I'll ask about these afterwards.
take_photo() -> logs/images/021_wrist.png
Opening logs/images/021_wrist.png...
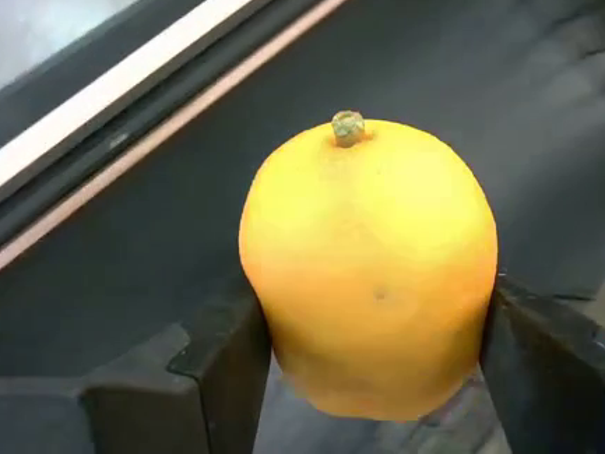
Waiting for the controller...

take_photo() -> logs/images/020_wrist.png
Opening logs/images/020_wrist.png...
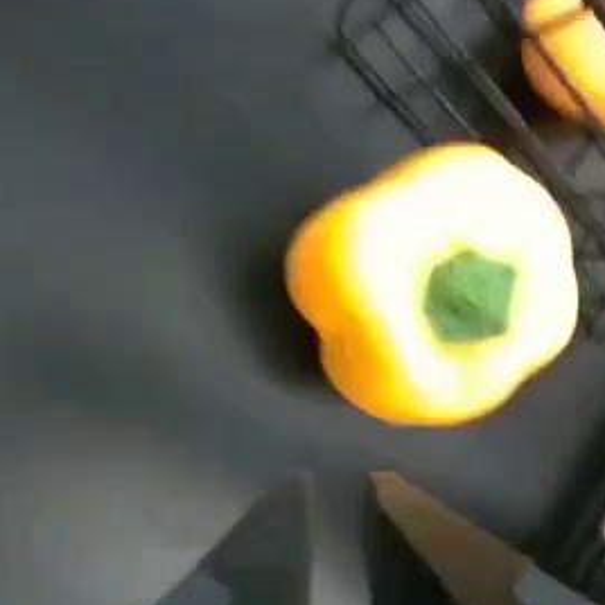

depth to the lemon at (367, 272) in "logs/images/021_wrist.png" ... 7.9 cm
